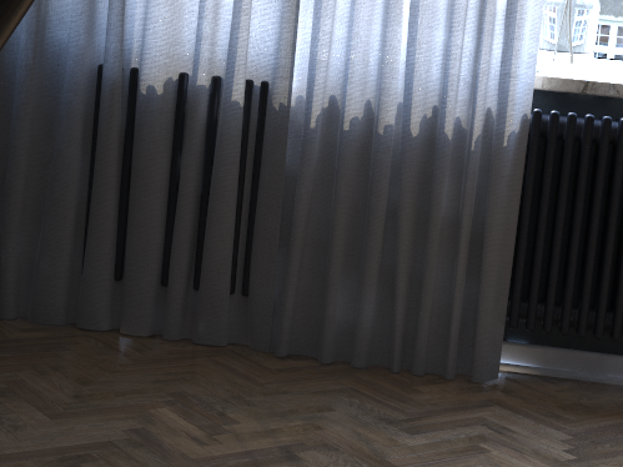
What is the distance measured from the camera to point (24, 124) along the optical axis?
3123 millimetres

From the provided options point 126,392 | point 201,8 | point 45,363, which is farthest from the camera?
point 201,8

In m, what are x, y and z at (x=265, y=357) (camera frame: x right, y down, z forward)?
(-0.12, 0.34, 3.04)

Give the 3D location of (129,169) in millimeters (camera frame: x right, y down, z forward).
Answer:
(-504, -180, 3118)

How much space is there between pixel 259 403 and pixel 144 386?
0.93ft

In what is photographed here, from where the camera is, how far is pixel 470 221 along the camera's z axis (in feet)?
9.52

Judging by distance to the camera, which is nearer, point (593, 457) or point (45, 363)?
point (593, 457)

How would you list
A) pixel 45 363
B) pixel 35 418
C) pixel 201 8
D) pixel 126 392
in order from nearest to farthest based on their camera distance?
1. pixel 35 418
2. pixel 126 392
3. pixel 45 363
4. pixel 201 8

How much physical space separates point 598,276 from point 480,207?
0.39 meters

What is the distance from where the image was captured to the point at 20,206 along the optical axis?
3.17 m

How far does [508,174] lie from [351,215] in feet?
1.43

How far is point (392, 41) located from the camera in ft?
9.44

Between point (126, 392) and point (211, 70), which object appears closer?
point (126, 392)

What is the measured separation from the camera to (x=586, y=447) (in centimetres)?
248

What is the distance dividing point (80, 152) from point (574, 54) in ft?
4.57

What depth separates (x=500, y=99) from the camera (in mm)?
2849

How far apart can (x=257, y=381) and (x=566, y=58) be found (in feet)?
3.95

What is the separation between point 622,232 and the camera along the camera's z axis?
9.75 ft

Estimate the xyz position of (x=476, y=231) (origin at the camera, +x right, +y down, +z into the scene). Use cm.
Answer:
(44, 0, 296)

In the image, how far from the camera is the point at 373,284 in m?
2.97

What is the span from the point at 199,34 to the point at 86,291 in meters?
0.78

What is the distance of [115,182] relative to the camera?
122 inches

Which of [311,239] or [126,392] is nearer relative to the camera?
[126,392]
